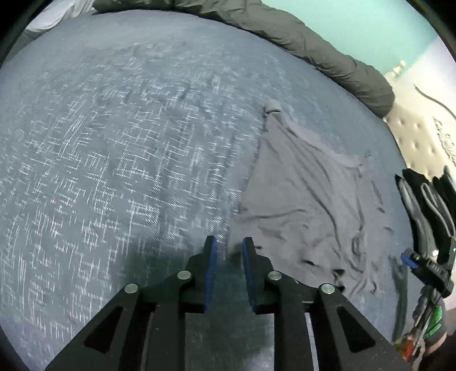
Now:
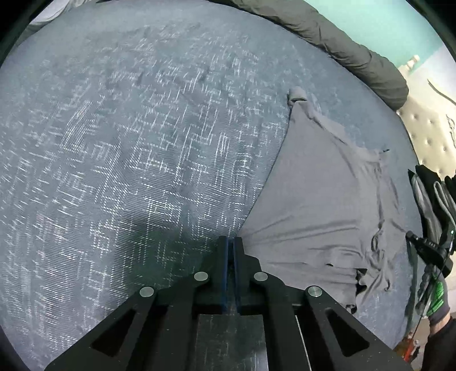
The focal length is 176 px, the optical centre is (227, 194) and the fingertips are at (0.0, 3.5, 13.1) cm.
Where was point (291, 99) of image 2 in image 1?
[266, 111]
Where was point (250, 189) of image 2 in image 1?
[222, 195]
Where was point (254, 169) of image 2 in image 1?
[226, 177]
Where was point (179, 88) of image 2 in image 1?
[161, 106]
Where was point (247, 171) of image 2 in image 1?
[219, 179]
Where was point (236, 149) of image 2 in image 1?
[210, 159]
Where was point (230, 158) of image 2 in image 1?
[204, 167]
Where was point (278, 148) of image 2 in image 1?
[252, 157]
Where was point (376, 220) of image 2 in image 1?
[356, 223]
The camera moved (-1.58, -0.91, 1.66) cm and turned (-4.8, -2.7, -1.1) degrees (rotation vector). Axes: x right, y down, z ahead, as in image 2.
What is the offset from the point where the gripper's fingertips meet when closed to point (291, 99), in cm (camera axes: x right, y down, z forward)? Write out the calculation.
Same point in image 1: (266, 111)
Lens distortion: too large to triangulate
Depth by eye ≈ 20.1 cm
Right of the camera ≈ 8.6 cm
Down from the camera ≈ -12.7 cm
From the fingertips = (right, down, depth) - fingertips = (8.6, -12.7, 20.1) - (0.0, 3.5, 13.1) = (8.6, -16.2, 7.0) cm
Would closing now pinch that exact spot? no
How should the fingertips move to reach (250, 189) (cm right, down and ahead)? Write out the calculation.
Same point in image 1: (222, 195)
Lens distortion: small
Without the rotation = (222, 195) rotated by (4.8, 2.7, 1.1) degrees = (230, 180)
Parallax in x = 230 - 250 = -20 px
Pixels from centre = 230 - 227 = 3 px
Depth = (focal length · move right - pixels from centre · move ahead) / parallax = (176 · (-1.58) - 3 · 1.66) / (-20) = (-278.08 - 4.98) / (-20) = -283.06 / (-20) = 14.2 cm
Right of the camera = (x - centre x) · depth / focal length = (250 - 227) · 14.2 / 176 = 1.9 cm
Down from the camera = (y - centre y) · depth / focal length = (189 - 194) · 14.2 / 176 = -0.4 cm
From the fingertips = (right, down, depth) - fingertips = (1.9, -0.4, 14.2) - (0.0, 3.5, 13.1) = (1.9, -3.9, 1.1) cm
Would closing now pinch that exact spot? no
